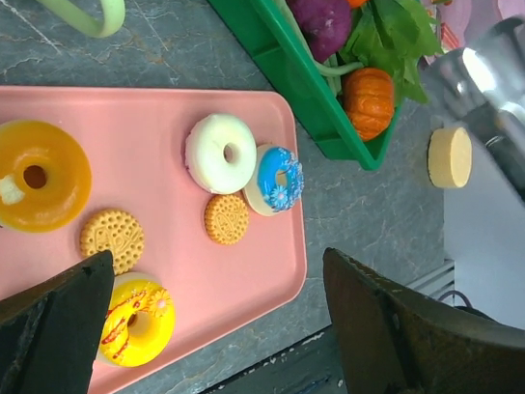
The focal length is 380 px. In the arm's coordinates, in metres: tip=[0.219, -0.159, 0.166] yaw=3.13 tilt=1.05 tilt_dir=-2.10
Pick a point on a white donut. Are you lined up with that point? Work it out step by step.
White donut: at (221, 149)
Spot straight below the gripper: (80, 237)
Error right in the image: about 0.107 m
Error up in the image: about 0.068 m
Image right, in the arm's axes = (cos(yaw), sin(yaw)) = (cos(3.13), sin(3.13)) = (-1.000, 0.012)
Image up, in the arm's axes = (-sin(yaw), cos(yaw)) = (-0.012, -1.000)
Move = error right * image right + error up * image up = 0.107 * (-1.000, 0.012) + 0.068 * (-0.012, -1.000) = (-0.108, -0.067) m
Goal = tip + move = (0.219, -0.159) + (-0.108, -0.067) = (0.111, -0.226) m
Length of the move = sqrt((-0.108)^2 + (-0.067)^2) = 0.127 m
Lined up (within 0.02 m)? 0.127 >= 0.02, so no
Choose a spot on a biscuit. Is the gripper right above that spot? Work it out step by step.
Biscuit: at (112, 229)
Spot straight below the gripper: (80, 237)
Error right in the image: about 0.021 m
Error up in the image: about 0.004 m
Image right, in the arm's axes = (cos(yaw), sin(yaw)) = (cos(3.13), sin(3.13)) = (-1.000, 0.012)
Image up, in the arm's axes = (-sin(yaw), cos(yaw)) = (-0.012, -1.000)
Move = error right * image right + error up * image up = 0.021 * (-1.000, 0.012) + 0.004 * (-0.012, -1.000) = (-0.021, -0.004) m
Goal = tip + move = (0.219, -0.159) + (-0.021, -0.004) = (0.198, -0.163) m
Length of the move = sqrt((-0.021)^2 + (-0.004)^2) = 0.021 m
Lined up (within 0.02 m)? 0.021 >= 0.02, so no
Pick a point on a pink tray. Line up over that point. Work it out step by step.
Pink tray: at (131, 131)
Spot straight below the gripper: (80, 237)
Error right in the image: about 0.041 m
Error up in the image: about 0.078 m
Image right, in the arm's axes = (cos(yaw), sin(yaw)) = (cos(3.13), sin(3.13)) = (-1.000, 0.012)
Image up, in the arm's axes = (-sin(yaw), cos(yaw)) = (-0.012, -1.000)
Move = error right * image right + error up * image up = 0.041 * (-1.000, 0.012) + 0.078 * (-0.012, -1.000) = (-0.042, -0.078) m
Goal = tip + move = (0.219, -0.159) + (-0.042, -0.078) = (0.177, -0.237) m
Length of the move = sqrt((-0.042)^2 + (-0.078)^2) = 0.089 m
Lined up before the move (within 0.02 m)? 0.089 >= 0.02, so no
